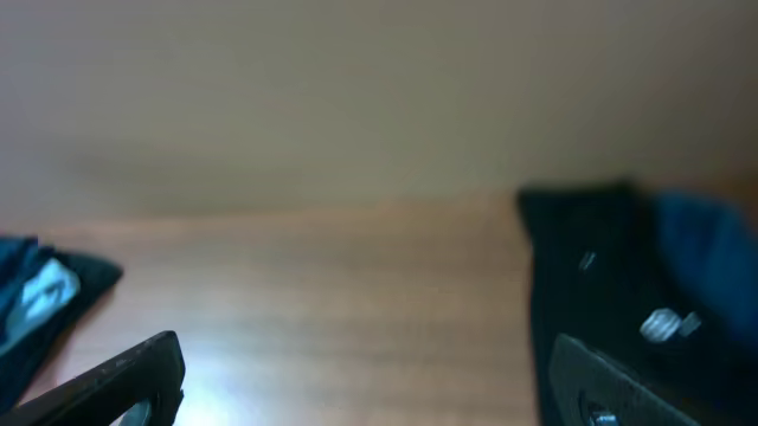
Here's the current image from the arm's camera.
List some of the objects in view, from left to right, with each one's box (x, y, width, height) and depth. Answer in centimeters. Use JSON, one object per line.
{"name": "black cloth", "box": [0, 252, 122, 161], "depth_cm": 51.0}
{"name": "black cloth", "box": [518, 183, 240, 243], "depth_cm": 42.5}
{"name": "dark blue cloth", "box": [655, 193, 103, 160], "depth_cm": 41.0}

